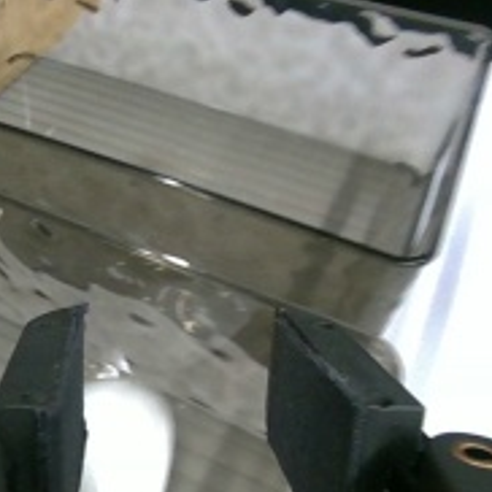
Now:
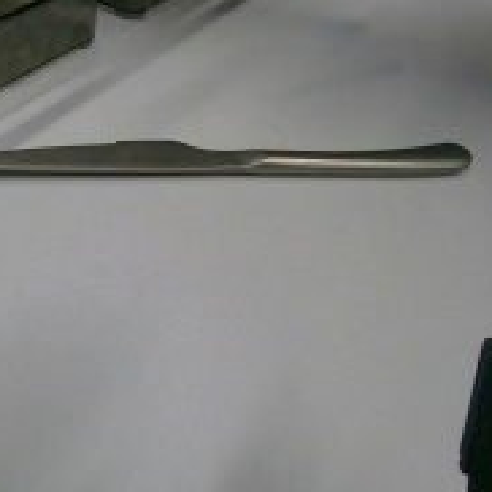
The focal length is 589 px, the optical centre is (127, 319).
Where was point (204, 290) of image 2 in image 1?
out of view
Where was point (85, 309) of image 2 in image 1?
out of view
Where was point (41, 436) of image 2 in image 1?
out of view
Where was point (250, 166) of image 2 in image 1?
out of view
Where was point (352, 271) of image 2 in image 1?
out of view
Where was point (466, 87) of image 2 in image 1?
out of view
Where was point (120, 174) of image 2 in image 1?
out of view
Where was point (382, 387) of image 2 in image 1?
out of view
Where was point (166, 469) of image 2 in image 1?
out of view
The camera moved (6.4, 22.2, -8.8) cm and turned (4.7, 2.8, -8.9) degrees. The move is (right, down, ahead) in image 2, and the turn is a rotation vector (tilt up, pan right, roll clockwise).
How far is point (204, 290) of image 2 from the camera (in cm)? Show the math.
In image 1: out of view, so can't triangulate
Depth by eye ≈ 19.6 cm
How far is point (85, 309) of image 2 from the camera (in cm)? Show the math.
In image 1: out of view, so can't triangulate
Depth by eye ≈ 18.4 cm
